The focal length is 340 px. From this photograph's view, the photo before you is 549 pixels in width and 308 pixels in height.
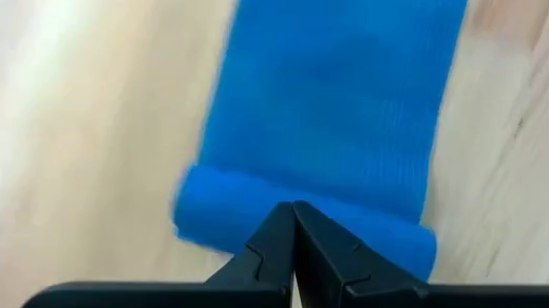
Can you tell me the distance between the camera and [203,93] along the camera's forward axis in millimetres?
157

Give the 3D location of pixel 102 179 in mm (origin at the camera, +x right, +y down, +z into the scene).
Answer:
(-80, 12, 157)

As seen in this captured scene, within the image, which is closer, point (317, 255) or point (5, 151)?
point (317, 255)

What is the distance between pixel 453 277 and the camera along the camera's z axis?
15.6 cm

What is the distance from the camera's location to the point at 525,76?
0.516 ft

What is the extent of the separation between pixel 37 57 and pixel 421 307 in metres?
0.19

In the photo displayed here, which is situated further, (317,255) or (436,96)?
(436,96)

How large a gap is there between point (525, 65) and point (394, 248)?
10.3cm

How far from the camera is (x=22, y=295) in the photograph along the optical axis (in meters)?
0.16

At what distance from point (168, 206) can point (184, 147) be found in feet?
0.09

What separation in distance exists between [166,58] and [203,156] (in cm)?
4.9

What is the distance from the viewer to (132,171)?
15.7 centimetres

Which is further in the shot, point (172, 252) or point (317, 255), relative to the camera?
point (172, 252)

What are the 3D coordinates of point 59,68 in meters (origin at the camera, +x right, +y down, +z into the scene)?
(-0.102, -0.041, 0.157)

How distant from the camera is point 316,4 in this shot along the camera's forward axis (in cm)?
15.6

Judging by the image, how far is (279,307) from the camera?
0.113 feet

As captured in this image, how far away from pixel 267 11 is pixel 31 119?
0.401 feet

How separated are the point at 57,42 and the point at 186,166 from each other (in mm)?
85

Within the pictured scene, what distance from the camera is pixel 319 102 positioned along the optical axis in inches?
6.12

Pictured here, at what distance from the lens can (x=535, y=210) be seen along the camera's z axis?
157 millimetres

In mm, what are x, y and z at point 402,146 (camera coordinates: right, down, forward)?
(57, -4, 154)
